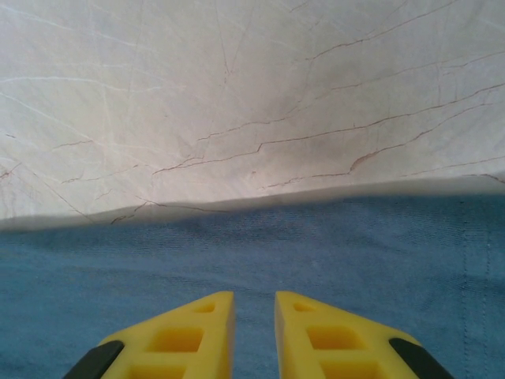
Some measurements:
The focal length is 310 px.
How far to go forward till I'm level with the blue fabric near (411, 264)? Roughly 28 mm
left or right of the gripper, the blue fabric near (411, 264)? Right
